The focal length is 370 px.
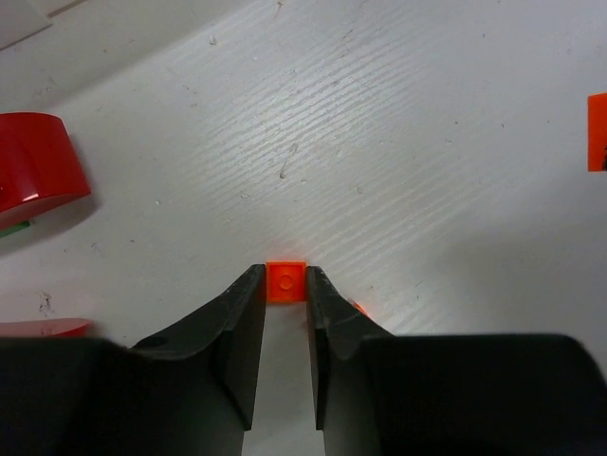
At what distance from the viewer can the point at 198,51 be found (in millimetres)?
155

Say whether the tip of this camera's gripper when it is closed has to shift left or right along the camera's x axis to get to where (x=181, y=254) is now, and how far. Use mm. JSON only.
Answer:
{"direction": "left", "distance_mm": 45}

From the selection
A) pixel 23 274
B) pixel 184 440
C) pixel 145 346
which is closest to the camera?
pixel 184 440

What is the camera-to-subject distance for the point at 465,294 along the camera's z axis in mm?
160

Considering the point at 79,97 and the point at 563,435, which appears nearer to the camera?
the point at 563,435

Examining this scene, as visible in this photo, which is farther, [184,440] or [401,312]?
[401,312]

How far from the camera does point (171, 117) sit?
15.4 cm

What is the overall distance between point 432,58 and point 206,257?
130 millimetres

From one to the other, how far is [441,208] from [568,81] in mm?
83

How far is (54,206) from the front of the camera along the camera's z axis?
143 millimetres

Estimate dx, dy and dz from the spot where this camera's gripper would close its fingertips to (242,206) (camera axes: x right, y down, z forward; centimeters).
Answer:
(-2.1, -2.7, 0.5)

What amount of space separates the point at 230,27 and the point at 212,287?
0.11 m

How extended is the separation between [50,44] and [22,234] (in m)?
0.08

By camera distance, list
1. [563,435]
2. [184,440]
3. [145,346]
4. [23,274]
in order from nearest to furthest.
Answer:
[563,435] → [184,440] → [145,346] → [23,274]

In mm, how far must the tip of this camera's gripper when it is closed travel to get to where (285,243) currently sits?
14

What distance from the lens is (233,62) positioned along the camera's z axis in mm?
156

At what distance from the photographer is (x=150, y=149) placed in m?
0.15

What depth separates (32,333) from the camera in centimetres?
13.9

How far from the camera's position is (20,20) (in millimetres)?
141

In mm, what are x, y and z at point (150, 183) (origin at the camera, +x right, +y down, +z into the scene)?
(-64, -20, 153)

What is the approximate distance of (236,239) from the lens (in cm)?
15.4

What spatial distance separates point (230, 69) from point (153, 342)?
0.12 m

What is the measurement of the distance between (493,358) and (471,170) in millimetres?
146

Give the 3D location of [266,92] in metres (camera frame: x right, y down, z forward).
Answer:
(-0.016, -0.059, 0.156)

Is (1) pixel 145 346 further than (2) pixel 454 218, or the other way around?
(2) pixel 454 218

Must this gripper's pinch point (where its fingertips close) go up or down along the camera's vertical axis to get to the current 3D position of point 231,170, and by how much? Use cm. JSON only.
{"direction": "up", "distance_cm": 4.2}

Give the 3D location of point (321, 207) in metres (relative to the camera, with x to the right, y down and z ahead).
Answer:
(0.006, -0.011, 0.157)
